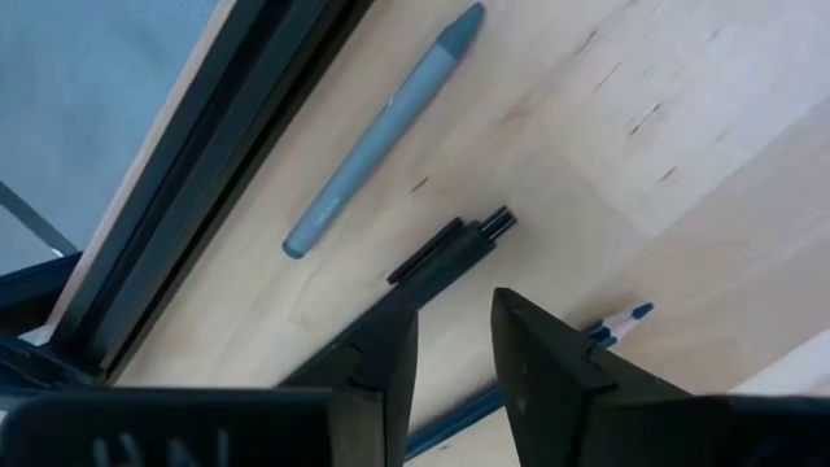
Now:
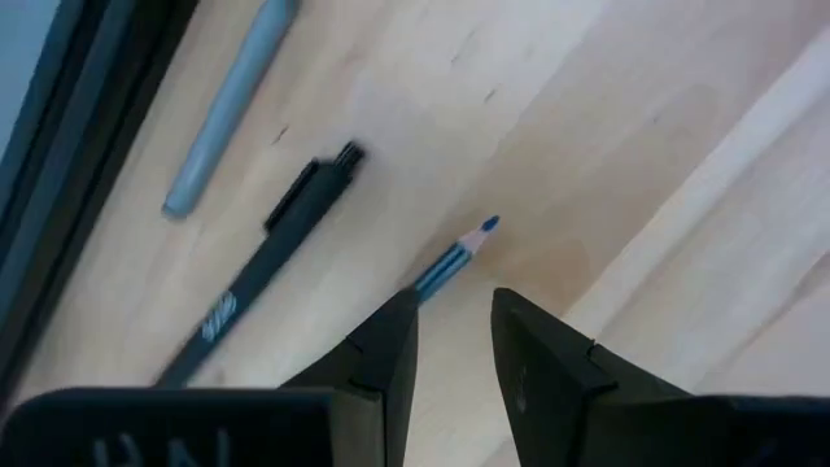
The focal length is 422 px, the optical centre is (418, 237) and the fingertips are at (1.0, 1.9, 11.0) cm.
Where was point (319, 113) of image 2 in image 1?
[470, 169]
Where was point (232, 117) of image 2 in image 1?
[374, 161]
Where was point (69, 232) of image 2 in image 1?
[184, 252]
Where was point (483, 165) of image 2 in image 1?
[638, 250]
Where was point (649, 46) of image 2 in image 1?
out of view
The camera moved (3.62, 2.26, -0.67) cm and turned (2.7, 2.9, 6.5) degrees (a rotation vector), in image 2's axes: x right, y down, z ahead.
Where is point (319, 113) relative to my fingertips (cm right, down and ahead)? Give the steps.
Same point in image 1: (470, 169)
Lens distortion: small
With the camera's turn undone = (470, 169) rotated by (-2.7, -2.9, -6.5) degrees = (441, 185)
Disparity in x = 441 − 319 = 122 px
Pixels from centre = 441 − 418 = 23 px
Depth = (focal length × move right − pixels from centre × move ahead) / disparity = (422 × 3.62 − 23 × (-0.67)) / 122 = (1527.64 − (-15.41)) / 122 = 1543.05 / 122 = 12.6 cm
Right of the camera = (x − centre x) × depth / focal length = (319 − 418) × 12.6 / 422 = -3.0 cm
Down from the camera = (y − centre y) × depth / focal length = (113 − 237) × 12.6 / 422 = -3.7 cm
Offset = (right, down, depth) − fingertips = (-3.0, -3.7, 12.6) − (1.0, 1.9, 11.0) = (-4.0, -5.6, 1.6) cm
Would closing now pinch that exact spot? no
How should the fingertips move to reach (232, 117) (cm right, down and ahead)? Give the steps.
Same point in image 1: (374, 161)
Lens distortion: small
With the camera's turn undone = (374, 161) rotated by (-2.7, -2.9, -6.5) degrees = (345, 188)
Disparity in x = 345 − 232 = 113 px
Pixels from centre = 345 − 418 = -73 px
Depth = (focal length × move right − pixels from centre × move ahead) / disparity = (422 × 3.62 − (-73) × (-0.67)) / 113 = (1527.64 − 48.91) / 113 = 1478.73 / 113 = 13.1 cm
Right of the camera = (x − centre x) × depth / focal length = (232 − 418) × 13.1 / 422 = -5.8 cm
Down from the camera = (y − centre y) × depth / focal length = (117 − 237) × 13.1 / 422 = -3.7 cm
Offset = (right, down, depth) − fingertips = (-5.8, -3.7, 13.1) − (1.0, 1.9, 11.0) = (-6.8, -5.6, 2.1) cm
Would closing now pinch that exact spot? no
